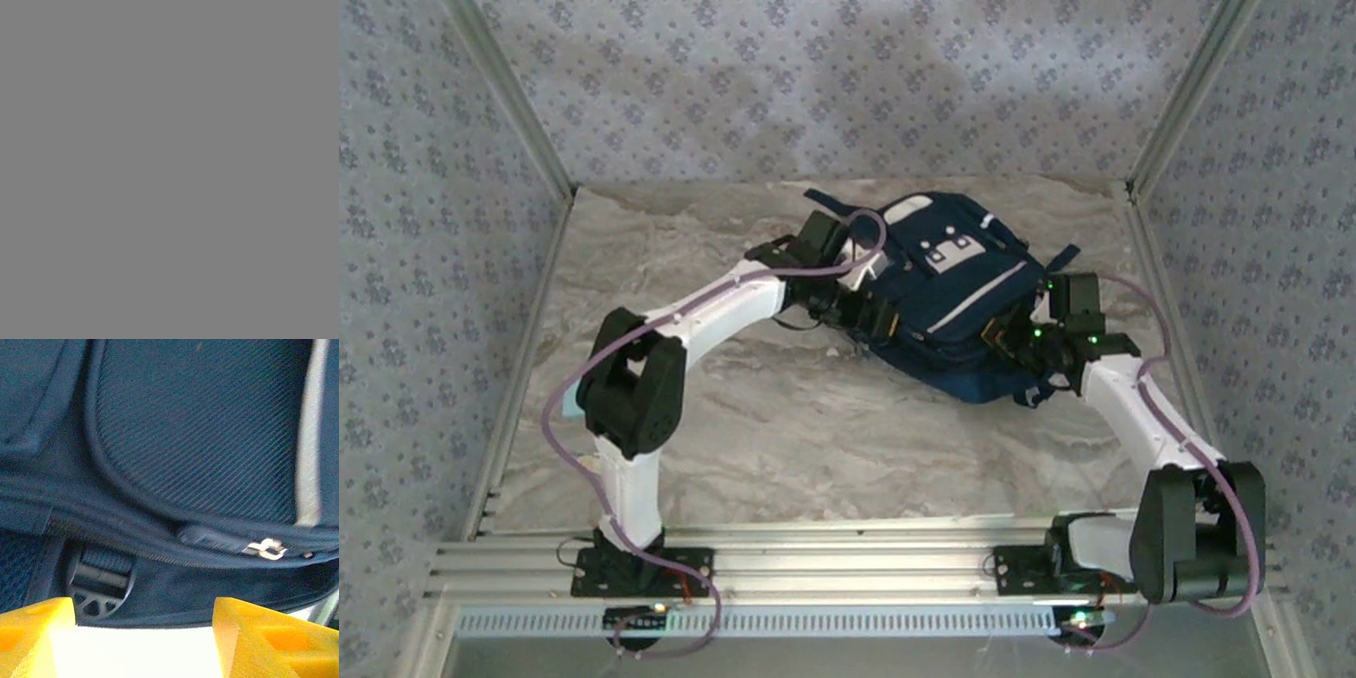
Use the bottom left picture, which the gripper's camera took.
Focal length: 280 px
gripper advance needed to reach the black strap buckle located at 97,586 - 3cm
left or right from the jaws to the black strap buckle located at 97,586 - left
